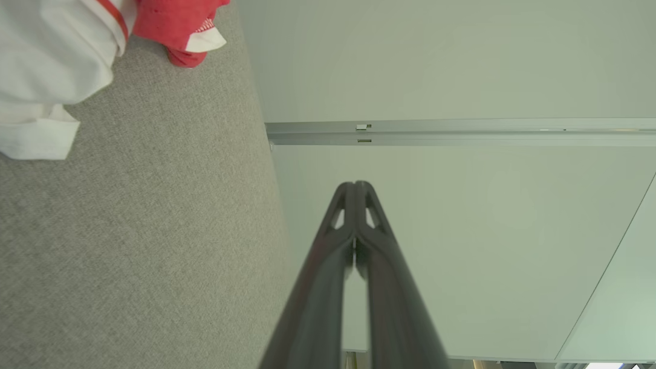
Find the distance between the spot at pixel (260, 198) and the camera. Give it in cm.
37.2 cm
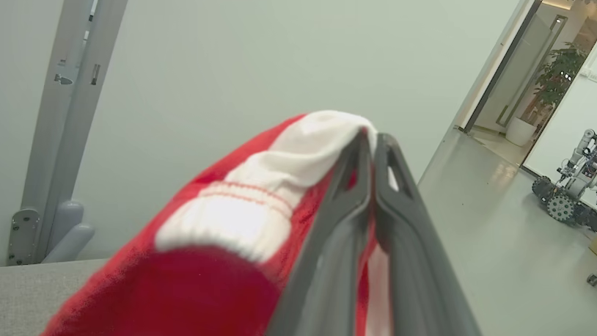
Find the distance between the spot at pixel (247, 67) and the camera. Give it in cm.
62.5 cm
